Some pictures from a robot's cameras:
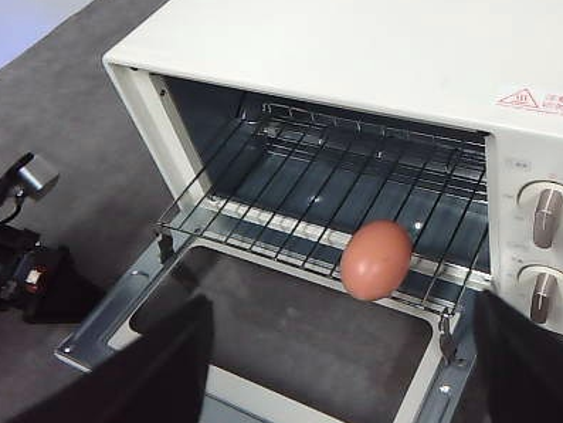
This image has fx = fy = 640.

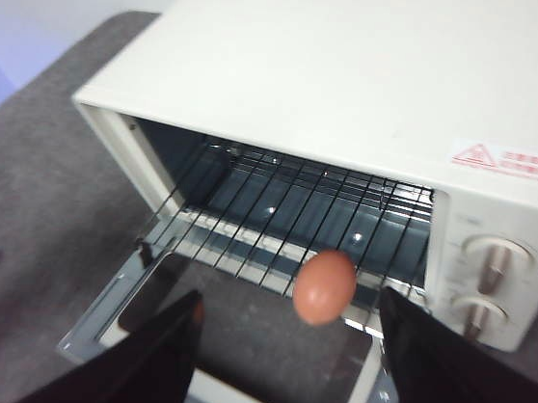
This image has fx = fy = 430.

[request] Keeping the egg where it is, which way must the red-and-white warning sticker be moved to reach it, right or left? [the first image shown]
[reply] left
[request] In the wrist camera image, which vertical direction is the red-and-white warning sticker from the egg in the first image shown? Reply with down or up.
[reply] up
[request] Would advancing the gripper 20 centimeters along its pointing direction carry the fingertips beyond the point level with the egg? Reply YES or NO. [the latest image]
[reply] YES.
